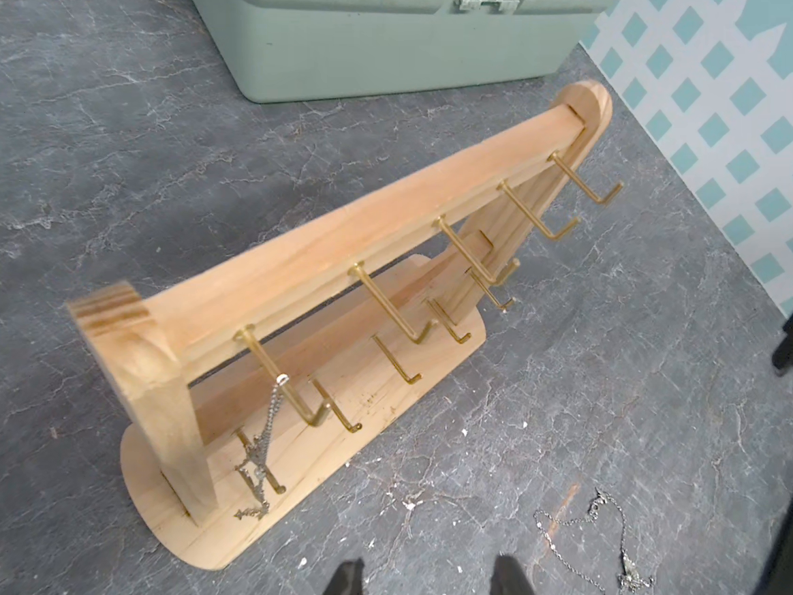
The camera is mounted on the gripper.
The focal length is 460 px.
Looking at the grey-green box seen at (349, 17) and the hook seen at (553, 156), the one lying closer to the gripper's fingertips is the hook.
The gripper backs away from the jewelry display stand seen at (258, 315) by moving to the right.
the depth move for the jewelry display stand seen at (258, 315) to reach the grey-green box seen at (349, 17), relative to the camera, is farther
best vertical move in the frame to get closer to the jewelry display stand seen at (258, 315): up
